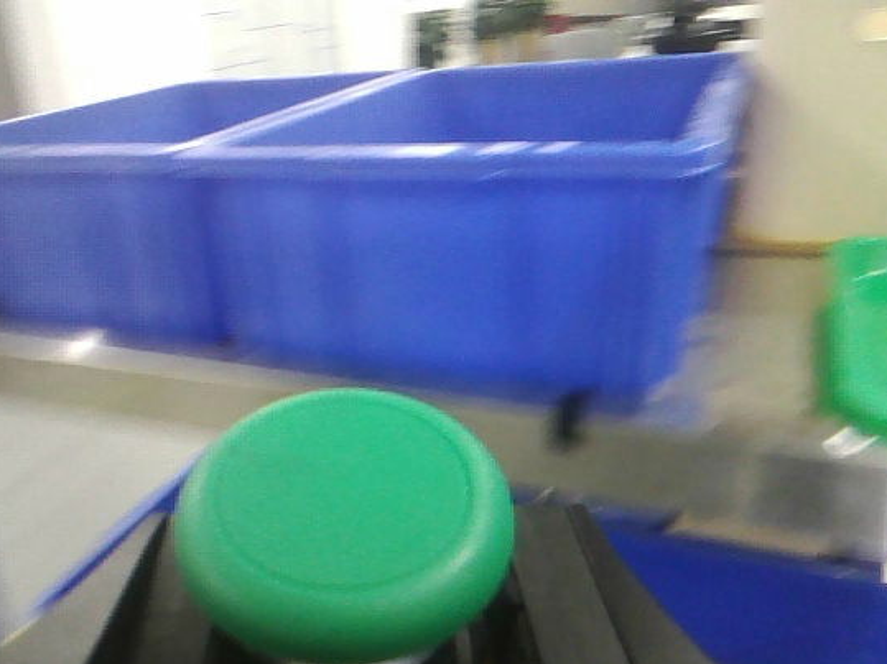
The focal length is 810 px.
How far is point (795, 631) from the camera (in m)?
0.80
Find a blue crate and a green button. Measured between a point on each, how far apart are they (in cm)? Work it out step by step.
Blue crate: pixel (504, 225), depth ≈ 52.0 cm
Green button: pixel (346, 518), depth ≈ 8.5 cm
Offset in the image plane ≈ 13.7 cm
Depth offset = 52.0 − 8.5 = 43.5 cm
Straight-line distance = √(offset in the image plane² + depth offset²) = √(13.7² + 43.5²) = 45.6 cm
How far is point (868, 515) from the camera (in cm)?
45.8
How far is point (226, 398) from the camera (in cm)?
61.8
